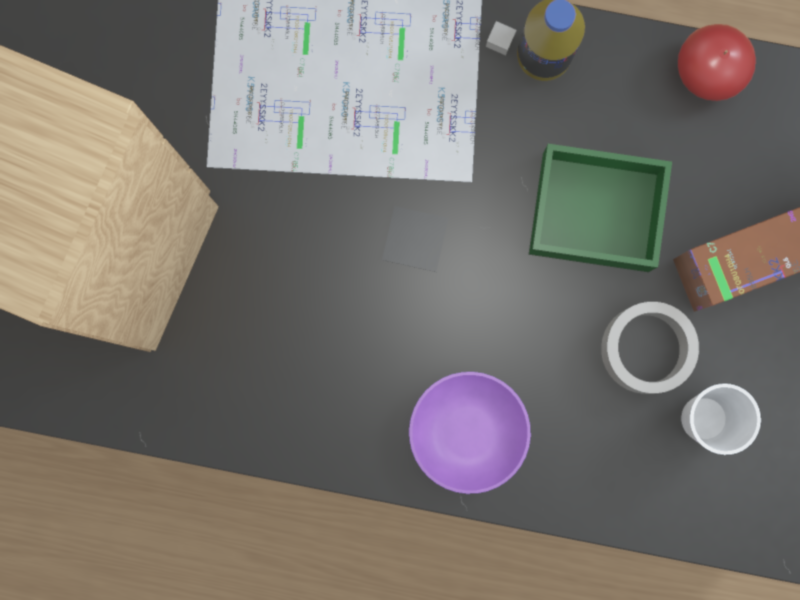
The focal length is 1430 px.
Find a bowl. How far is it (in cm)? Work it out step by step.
Position in the image: (469, 432)
Opposite edges: (470, 372), (470, 492)
Apparent span = 492 - 372 = 120 px
True span ~ 13.0 cm
Depth = focal length * true span / apparent span = 1430 * 13.0 / 120 = 154.9 cm
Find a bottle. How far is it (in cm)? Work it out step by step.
Position in the image: (550, 39)
Opposite edges: (523, 30), (577, 48)
Apparent span = sqrt((577 - 523)**2 + (48 - 30)**2) = 57 px
True span ~ 6.0 cm
Depth = focal length * true span / apparent span = 1430 * 6.0 / 57 = 150.5 cm
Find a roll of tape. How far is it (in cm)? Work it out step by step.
Position in the image: (683, 337)
Opposite edges: (601, 348), (698, 348)
Apparent span = 698 - 601 = 97 px
True span ~ 10.3 cm
Depth = focal length * true span / apparent span = 1430 * 10.3 / 97 = 151.8 cm
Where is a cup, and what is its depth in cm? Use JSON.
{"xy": [722, 419], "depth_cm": 157.3}
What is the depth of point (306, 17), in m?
1.612
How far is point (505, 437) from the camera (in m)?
1.568
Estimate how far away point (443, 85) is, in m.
1.606
